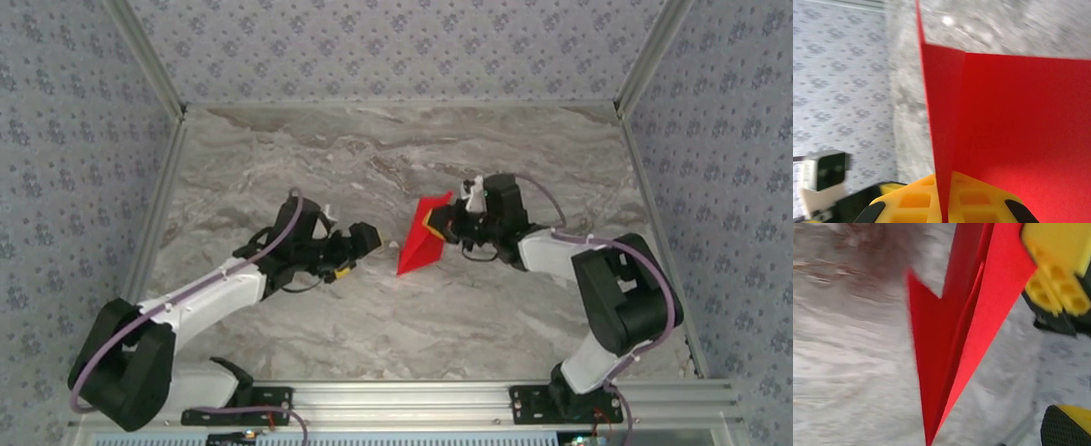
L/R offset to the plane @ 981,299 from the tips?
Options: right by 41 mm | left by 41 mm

right by 41 mm

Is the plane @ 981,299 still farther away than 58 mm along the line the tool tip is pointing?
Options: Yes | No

Yes

